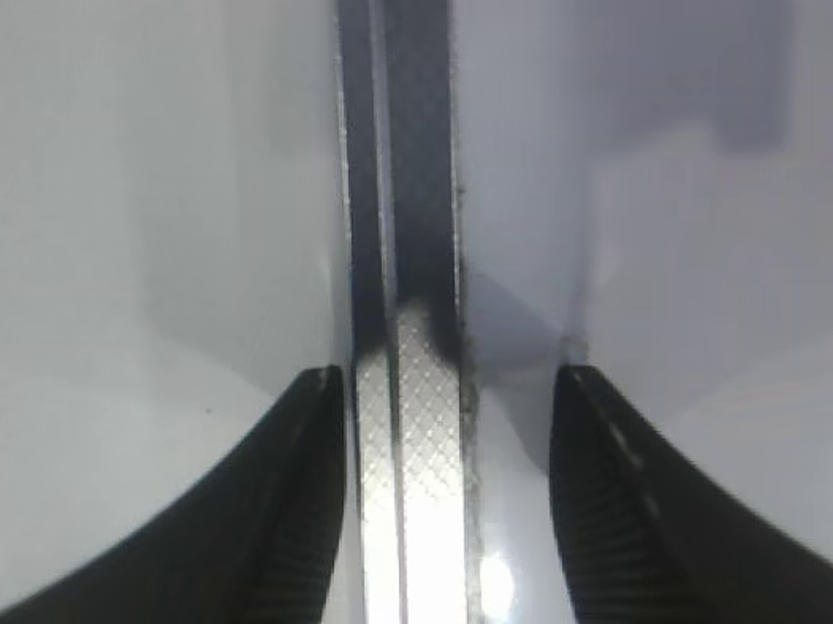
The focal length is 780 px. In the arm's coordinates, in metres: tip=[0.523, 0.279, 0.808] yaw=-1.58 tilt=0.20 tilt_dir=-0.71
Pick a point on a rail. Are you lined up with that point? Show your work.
Rail: pixel (409, 498)
Where the gripper would land: (448, 423)
Gap right in the image: about -0.007 m
Gap up in the image: about -0.011 m
Image right, in the arm's axes = (cos(yaw), sin(yaw)) = (cos(-1.58), sin(-1.58)) = (-0.009, -1.000)
Image up, in the arm's axes = (-sin(yaw), cos(yaw)) = (1.000, -0.009)
Move = gap right * image right + gap up * image up = -0.007 * (-0.009, -1.000) + (-0.011) * (1.000, -0.009) = (-0.011, 0.007) m
Target = tip + move = (0.523, 0.279) + (-0.011, 0.007) = (0.512, 0.286) m
Length of the move = sqrt((-0.011)^2 + 0.007^2) = 0.013 m
Lined up (within 0.02 m)? 0.013 < 0.02, so yes
